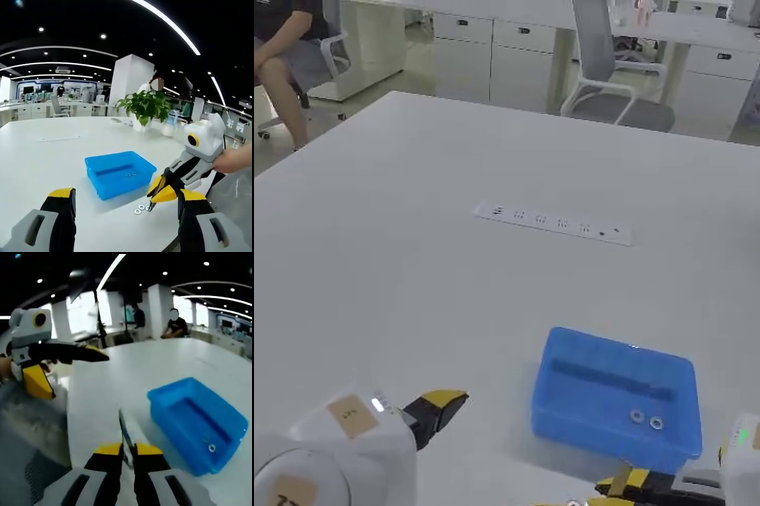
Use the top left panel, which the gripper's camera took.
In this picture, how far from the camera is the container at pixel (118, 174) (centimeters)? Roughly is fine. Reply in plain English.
The container at pixel (118, 174) appears at a camera distance of 31 centimeters.
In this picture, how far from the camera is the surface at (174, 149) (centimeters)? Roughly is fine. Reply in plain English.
The surface at (174, 149) appears at a camera distance of 57 centimeters.
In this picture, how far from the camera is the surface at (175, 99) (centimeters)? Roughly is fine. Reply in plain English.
The surface at (175, 99) appears at a camera distance of 446 centimeters.
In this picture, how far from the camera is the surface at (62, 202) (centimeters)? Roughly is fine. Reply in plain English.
The surface at (62, 202) appears at a camera distance of 6 centimeters.
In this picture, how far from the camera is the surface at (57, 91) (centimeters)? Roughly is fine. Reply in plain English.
The surface at (57, 91) appears at a camera distance of 436 centimeters.
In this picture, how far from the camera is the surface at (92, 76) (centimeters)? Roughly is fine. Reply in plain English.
The surface at (92, 76) appears at a camera distance of 482 centimeters.
